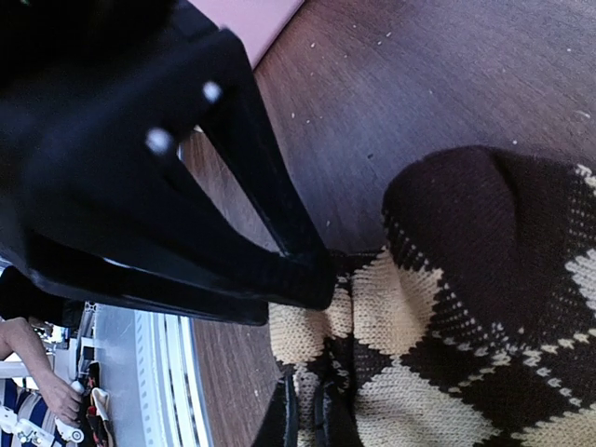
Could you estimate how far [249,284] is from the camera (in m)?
0.07

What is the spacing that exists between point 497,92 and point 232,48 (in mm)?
78

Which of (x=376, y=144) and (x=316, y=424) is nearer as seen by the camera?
(x=316, y=424)

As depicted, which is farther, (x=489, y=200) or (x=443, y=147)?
(x=443, y=147)

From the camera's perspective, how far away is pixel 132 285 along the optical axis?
0.08 metres

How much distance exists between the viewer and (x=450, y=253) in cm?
6.1

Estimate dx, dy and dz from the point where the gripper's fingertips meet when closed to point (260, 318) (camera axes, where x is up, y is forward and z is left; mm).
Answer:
(23, 8, 16)

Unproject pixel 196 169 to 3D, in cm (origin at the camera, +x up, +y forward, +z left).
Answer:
(4.3, 25.0, 8.8)

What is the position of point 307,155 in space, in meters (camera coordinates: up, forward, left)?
(0.030, 0.142, -0.002)

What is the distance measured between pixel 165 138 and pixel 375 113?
88 millimetres

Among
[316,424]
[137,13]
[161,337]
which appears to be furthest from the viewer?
[161,337]

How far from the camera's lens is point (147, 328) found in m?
0.25

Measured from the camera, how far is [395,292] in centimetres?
8.5

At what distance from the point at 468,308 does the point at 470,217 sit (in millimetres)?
19

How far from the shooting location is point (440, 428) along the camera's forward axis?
0.204 ft

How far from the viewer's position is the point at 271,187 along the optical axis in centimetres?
8.3

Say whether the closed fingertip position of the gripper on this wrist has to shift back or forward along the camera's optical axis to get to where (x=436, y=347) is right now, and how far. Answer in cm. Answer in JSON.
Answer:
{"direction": "back", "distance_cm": 2.4}

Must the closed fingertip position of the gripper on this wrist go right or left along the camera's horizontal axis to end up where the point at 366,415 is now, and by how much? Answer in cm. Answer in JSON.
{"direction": "right", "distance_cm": 1.7}

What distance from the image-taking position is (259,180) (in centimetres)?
8.2

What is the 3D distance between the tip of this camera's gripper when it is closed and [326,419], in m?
0.03

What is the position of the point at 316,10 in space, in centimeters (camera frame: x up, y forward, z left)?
(13.8, 17.5, -0.9)

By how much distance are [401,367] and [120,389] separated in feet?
1.24

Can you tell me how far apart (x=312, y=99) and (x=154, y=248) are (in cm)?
12.5

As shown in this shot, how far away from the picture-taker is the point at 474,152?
2.62 inches

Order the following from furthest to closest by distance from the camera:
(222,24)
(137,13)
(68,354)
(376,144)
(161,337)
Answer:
(68,354) > (161,337) > (222,24) > (376,144) > (137,13)

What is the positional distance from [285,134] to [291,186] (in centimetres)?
8.2

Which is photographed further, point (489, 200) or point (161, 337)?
point (161, 337)
